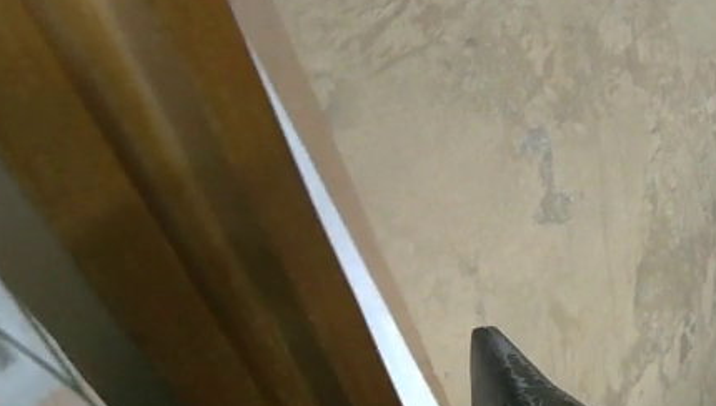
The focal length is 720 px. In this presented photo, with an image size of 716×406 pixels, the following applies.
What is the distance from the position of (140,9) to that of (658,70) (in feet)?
1.596

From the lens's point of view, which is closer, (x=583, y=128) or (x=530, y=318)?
(x=530, y=318)

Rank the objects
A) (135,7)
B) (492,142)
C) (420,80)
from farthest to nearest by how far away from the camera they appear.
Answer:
(492,142) > (420,80) > (135,7)

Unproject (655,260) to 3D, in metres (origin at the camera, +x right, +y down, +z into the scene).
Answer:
(0.194, 0.037, 0.450)

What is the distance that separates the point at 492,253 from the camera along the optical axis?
13.63 inches

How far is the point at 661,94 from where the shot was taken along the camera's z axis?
480 mm

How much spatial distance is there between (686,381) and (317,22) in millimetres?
352

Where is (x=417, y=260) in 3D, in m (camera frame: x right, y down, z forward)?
(0.027, 0.025, 0.313)

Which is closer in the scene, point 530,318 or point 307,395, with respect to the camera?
point 307,395

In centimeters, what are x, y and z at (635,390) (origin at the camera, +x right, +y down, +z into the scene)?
(16.9, 11.4, 42.0)

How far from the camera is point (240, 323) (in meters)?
0.066

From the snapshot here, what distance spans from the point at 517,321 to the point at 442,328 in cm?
5.4

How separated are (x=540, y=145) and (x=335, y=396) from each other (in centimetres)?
32.8

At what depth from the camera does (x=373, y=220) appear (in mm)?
299

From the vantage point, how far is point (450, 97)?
1.111 feet

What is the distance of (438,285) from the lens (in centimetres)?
32.0

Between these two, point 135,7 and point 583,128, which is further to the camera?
point 583,128

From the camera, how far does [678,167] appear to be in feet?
1.597

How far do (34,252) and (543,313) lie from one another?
1.110 ft

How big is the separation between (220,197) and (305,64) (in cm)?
22.9

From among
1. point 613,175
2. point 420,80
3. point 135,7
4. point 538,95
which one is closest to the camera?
point 135,7

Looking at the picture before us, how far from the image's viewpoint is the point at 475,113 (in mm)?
350

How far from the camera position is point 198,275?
6.3 cm
